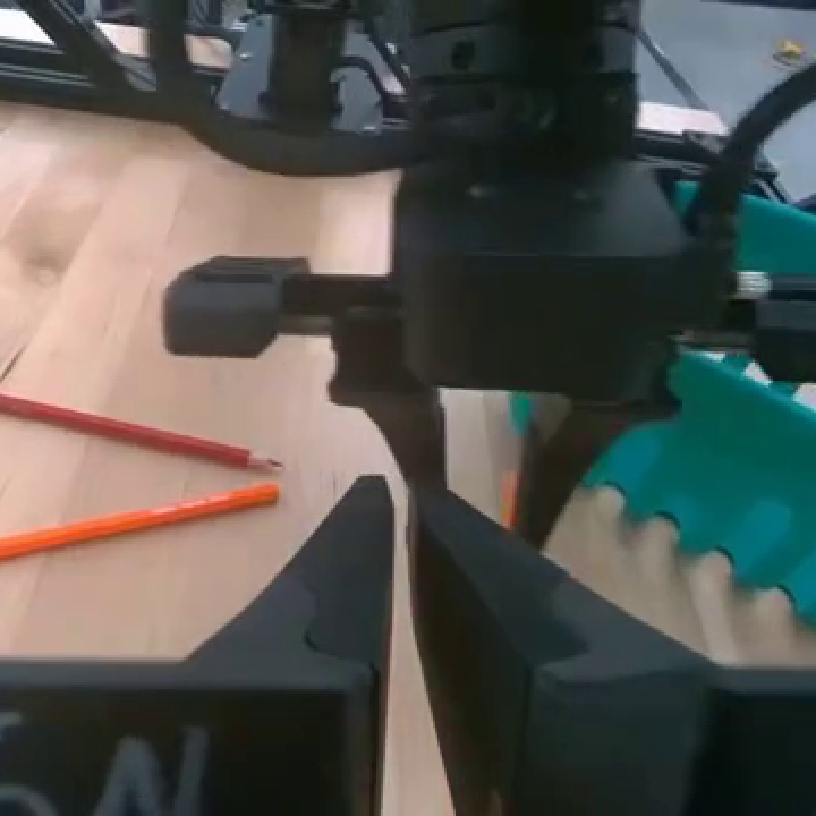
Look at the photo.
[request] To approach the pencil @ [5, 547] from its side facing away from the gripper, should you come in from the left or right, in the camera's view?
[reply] left
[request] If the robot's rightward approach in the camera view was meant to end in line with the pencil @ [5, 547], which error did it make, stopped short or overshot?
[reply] overshot
